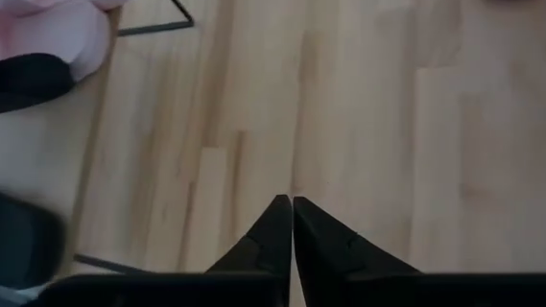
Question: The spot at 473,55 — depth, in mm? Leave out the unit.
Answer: 363

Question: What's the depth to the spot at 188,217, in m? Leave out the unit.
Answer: 0.429

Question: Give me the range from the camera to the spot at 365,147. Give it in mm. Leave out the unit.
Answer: 379

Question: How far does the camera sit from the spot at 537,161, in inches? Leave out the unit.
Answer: 12.8

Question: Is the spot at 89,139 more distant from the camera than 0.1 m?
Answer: yep

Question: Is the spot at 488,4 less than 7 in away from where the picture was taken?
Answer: nope

